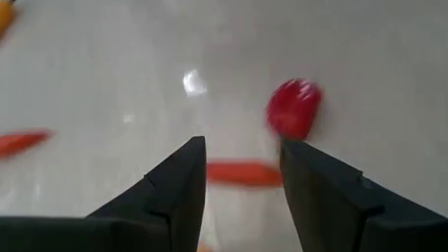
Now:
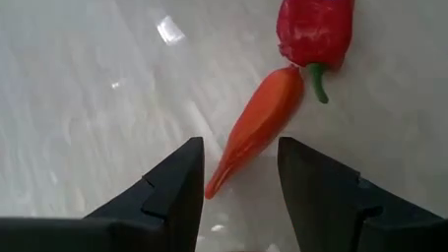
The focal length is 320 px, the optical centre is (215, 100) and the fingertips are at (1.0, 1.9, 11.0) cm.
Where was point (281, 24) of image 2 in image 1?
[269, 106]
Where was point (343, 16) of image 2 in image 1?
[308, 111]
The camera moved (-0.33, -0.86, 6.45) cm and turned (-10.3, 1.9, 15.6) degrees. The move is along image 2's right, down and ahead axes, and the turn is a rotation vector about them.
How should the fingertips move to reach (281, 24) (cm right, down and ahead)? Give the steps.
Match in image 1: (269, 106)
Lens distortion: small
Corrected for the turn = (269, 106) rotated by (10.3, -1.9, -15.6) degrees = (251, 35)
Shift in x = 251 - 281 = -30 px
Pixels from centre = 251 - 215 = 36 px
Depth = (focal length * move right - pixels from centre * move ahead) / shift = (320 * (-0.33) - 36 * 6.45) / (-30) = (-105.6 - 232.2) / (-30) = -337.8 / (-30) = 11.3 cm
Right of the camera = (x - centre x) * depth / focal length = (281 - 215) * 11.3 / 320 = 2.3 cm
Down from the camera = (y - centre y) * depth / focal length = (24 - 100) * 11.3 / 320 = -2.7 cm
Offset = (right, down, depth) - fingertips = (2.3, -2.7, 11.3) - (1.0, 1.9, 11.0) = (1.3, -4.6, 0.3) cm
Would closing now pinch that exact spot? no
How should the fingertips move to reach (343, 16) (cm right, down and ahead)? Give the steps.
Match in image 1: (308, 111)
Lens distortion: small
Corrected for the turn = (308, 111) rotated by (10.3, -1.9, -15.6) degrees = (290, 30)
Shift in x = 290 - 343 = -53 px
Pixels from centre = 290 - 215 = 75 px
Depth = (focal length * move right - pixels from centre * move ahead) / shift = (320 * (-0.33) - 75 * 6.45) / (-53) = (-105.6 - 483.75) / (-53) = -589.35 / (-53) = 11.1 cm
Right of the camera = (x - centre x) * depth / focal length = (343 - 215) * 11.1 / 320 = 4.4 cm
Down from the camera = (y - centre y) * depth / focal length = (16 - 100) * 11.1 / 320 = -2.9 cm
Offset = (right, down, depth) - fingertips = (4.4, -2.9, 11.1) - (1.0, 1.9, 11.0) = (3.4, -4.8, 0.1) cm
Would closing now pinch that exact spot? no
